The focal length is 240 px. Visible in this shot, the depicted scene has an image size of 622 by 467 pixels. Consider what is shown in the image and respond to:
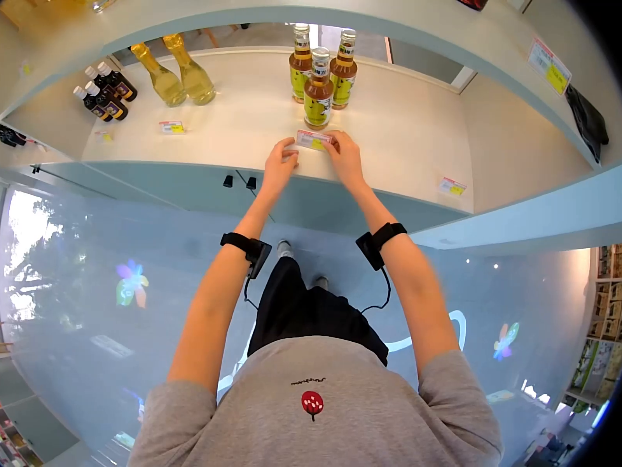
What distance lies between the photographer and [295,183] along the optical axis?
40.20 inches

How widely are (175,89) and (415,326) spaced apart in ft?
2.40

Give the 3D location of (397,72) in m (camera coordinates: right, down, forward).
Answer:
(0.251, -0.433, 0.515)

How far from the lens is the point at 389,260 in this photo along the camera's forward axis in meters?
0.38

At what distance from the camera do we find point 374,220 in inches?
16.08

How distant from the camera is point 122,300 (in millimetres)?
4437

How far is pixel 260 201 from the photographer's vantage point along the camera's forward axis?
1.302ft

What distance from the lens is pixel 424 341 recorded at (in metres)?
0.27

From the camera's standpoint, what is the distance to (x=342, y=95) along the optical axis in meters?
0.47

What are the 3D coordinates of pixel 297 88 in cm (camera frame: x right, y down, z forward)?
(-2.0, -30.8, 44.2)

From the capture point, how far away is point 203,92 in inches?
18.29

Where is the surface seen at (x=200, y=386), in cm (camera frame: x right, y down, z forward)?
(-11.1, 16.3, 19.5)

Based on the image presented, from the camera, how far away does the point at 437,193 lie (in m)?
0.51
